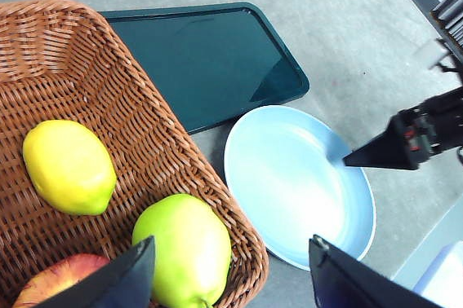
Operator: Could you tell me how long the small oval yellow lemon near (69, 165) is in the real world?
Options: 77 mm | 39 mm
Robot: 77 mm
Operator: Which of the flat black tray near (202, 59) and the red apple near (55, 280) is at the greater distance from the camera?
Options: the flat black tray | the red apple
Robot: the flat black tray
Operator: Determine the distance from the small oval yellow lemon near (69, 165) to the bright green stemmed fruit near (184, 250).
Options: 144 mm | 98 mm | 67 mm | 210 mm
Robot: 98 mm
